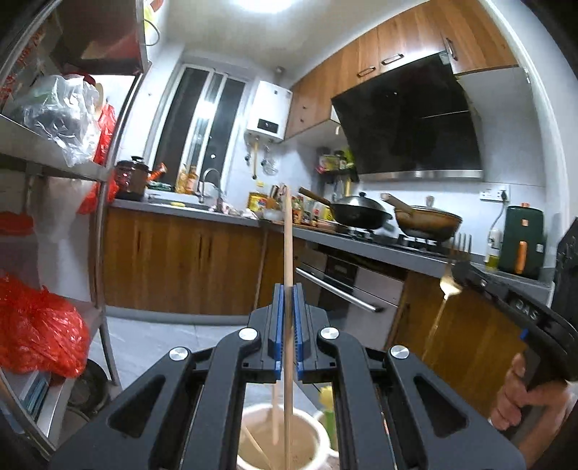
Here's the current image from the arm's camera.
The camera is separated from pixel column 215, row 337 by 131 cm.
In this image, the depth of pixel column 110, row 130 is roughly 78 cm.
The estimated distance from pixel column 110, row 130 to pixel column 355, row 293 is 139 cm.
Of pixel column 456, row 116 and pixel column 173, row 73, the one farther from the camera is pixel column 173, row 73.
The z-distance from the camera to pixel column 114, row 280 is 108 cm.
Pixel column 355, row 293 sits 75 cm from the camera.
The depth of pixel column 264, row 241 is 152 cm.
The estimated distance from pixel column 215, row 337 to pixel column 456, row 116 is 184 cm.
